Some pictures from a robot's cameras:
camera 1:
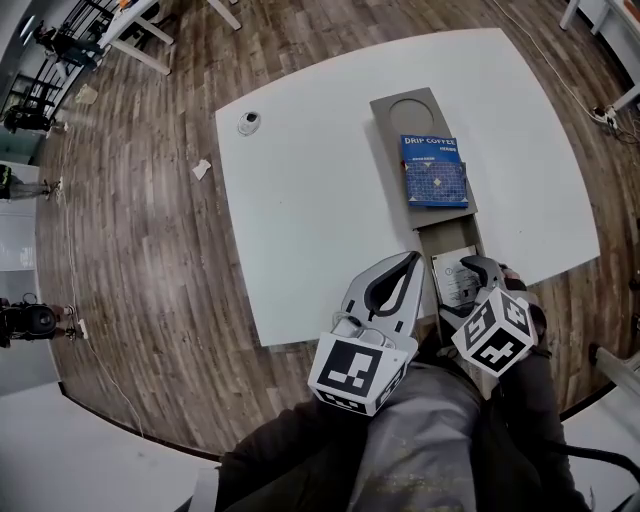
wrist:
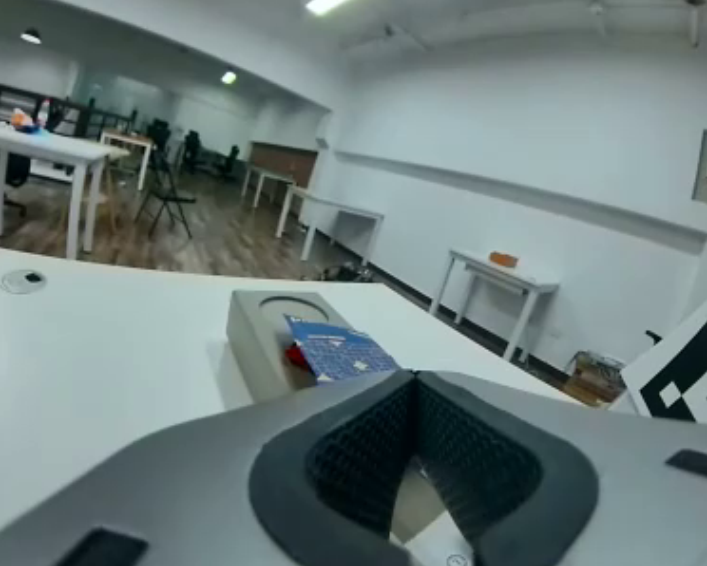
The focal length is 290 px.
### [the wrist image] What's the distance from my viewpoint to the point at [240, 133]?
about 538 centimetres

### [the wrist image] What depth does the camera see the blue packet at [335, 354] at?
about 24 centimetres

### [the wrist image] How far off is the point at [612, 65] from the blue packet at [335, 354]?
about 297 centimetres

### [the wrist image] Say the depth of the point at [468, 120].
about 247 centimetres

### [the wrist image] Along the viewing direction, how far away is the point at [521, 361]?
about 218 centimetres

